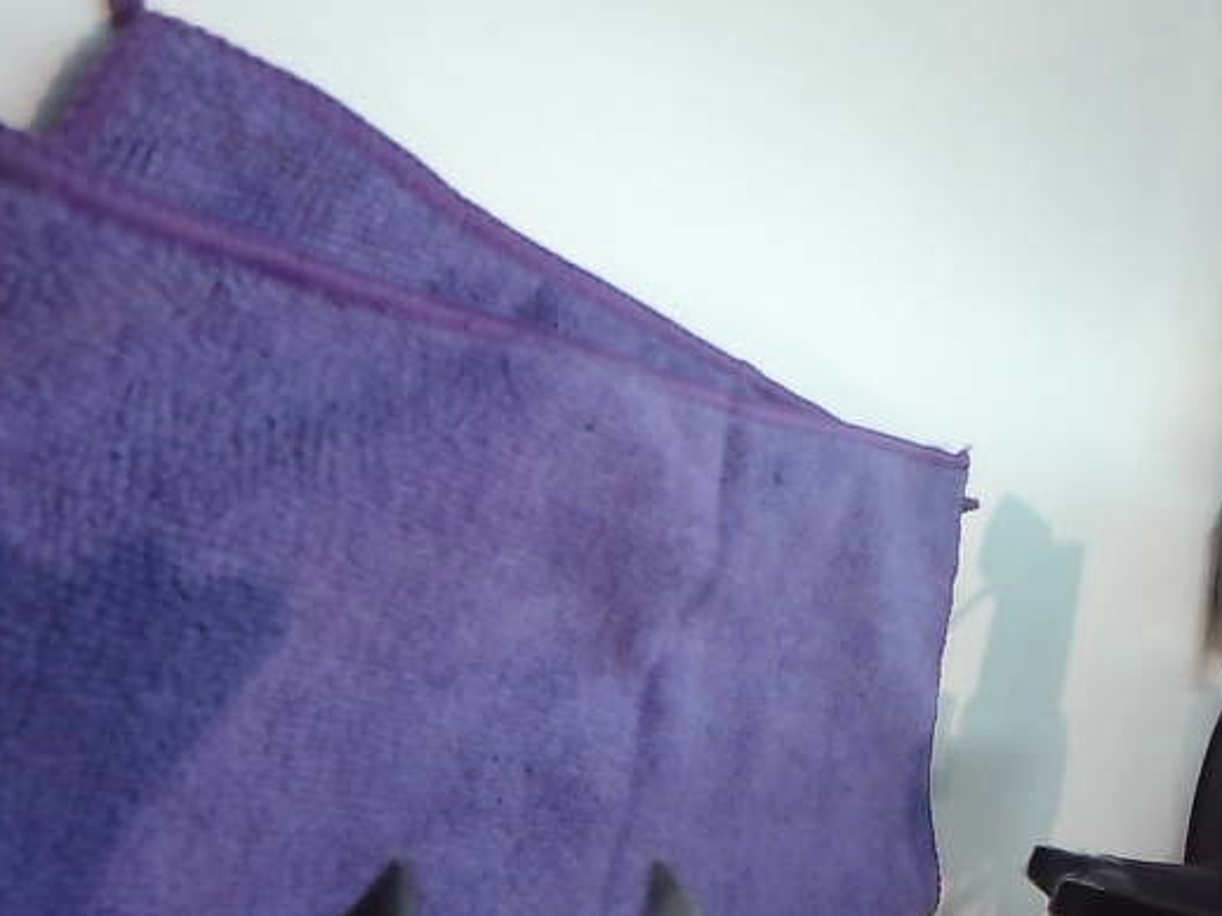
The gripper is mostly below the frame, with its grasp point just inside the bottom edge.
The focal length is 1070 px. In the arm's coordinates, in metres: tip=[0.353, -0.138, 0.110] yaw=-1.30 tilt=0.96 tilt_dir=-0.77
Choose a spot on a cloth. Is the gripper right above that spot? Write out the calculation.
Cloth: at (382, 545)
Spot straight below the gripper: (186, 750)
Gap right in the picture ~ 0.027 m
Gap up in the picture ~ 0.024 m
Picture right, in the arm's axes = (cos(yaw), sin(yaw)) = (cos(-1.30), sin(-1.30)) = (0.267, -0.964)
Picture up, in the arm's axes = (-sin(yaw), cos(yaw)) = (0.964, 0.267)
Move = gap right * picture right + gap up * picture up = 0.027 * (0.267, -0.964) + 0.024 * (0.964, 0.267) = (0.030, -0.020) m
Target = tip + move = (0.353, -0.138) + (0.030, -0.020) = (0.383, -0.158) m
Distance to move = sqrt(0.030**2 + (-0.020)**2) = 0.036 m
Lined up (within 0.02 m)? 0.036 >= 0.02, so no
